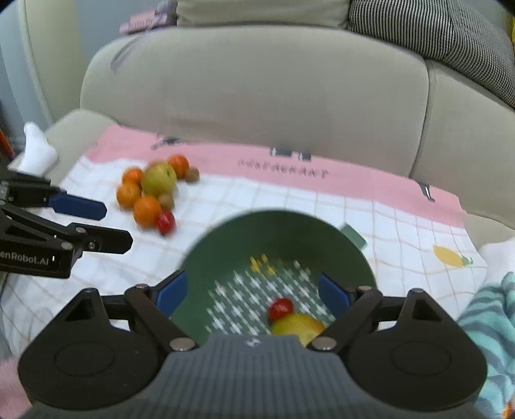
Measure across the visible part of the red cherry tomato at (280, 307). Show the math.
True size ≈ 3.0 cm
Opposite edges: (267, 315), (292, 302)
Size in the image = √((292 − 267)² + (315 − 302)²) = 28 px
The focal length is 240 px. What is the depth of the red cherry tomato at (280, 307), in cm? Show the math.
Depth = focal length × true size / size in the image = 240 × 3.0 / 28 = 25.7 cm
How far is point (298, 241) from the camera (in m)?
0.279
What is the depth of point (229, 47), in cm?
42.6
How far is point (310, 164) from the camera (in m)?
0.447
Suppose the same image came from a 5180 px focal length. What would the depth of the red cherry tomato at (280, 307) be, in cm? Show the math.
Depth = focal length × true size / size in the image = 5180 × 3.0 / 28 = 555.0 cm
